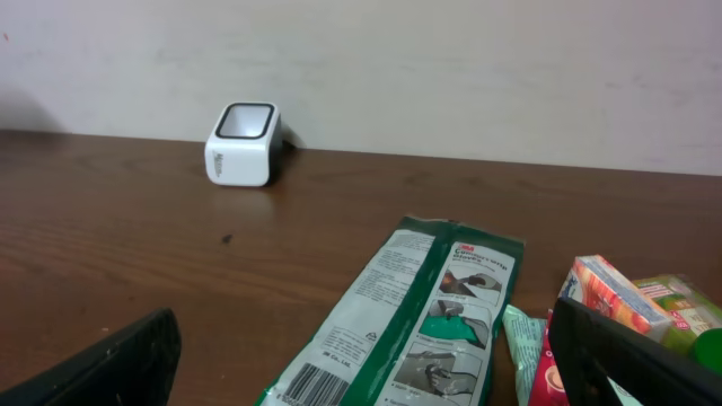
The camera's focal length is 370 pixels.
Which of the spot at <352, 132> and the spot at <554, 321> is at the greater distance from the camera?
the spot at <352, 132>

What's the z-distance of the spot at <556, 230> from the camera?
43.1 cm

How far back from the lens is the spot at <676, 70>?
48.9 cm

